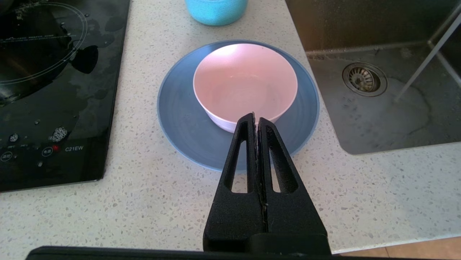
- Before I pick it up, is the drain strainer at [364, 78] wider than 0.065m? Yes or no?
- Yes
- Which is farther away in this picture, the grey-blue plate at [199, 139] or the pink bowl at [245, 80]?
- The pink bowl, I'd say.
